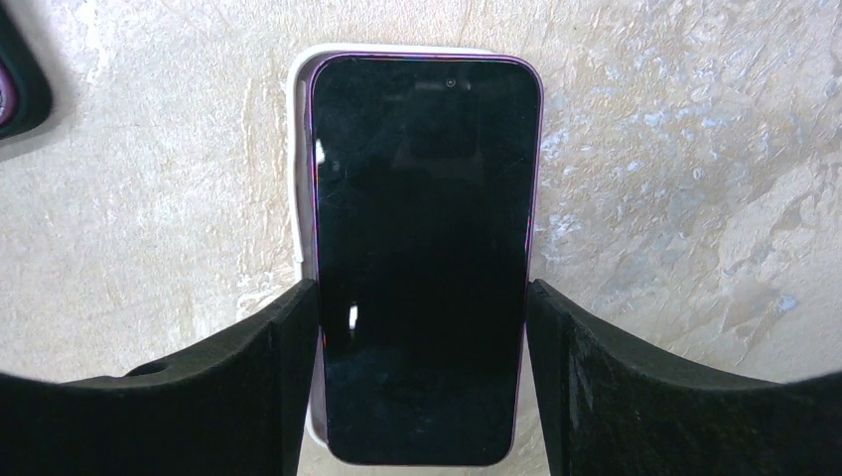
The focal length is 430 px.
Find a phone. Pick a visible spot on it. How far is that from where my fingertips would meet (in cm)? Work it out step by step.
Where the fingertips would meet: pixel (424, 289), depth ≈ 15.0 cm
Phone: pixel (422, 136), depth ≈ 13.5 cm
Forward = object depth - fingertip depth = 13.5 - 15.0 = -1.5 cm
Right of the fingertips ≈ 0.0 cm
Down from the fingertips ≈ -4.9 cm
Total distance = sqrt(forward^2 + right^2 + down^2) = sqrt((-1.5)^2 + 0.0^2 + (-4.9)^2) = 5.1 cm
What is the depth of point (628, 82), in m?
0.154
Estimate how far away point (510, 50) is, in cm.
14.8
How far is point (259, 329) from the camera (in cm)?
9.8
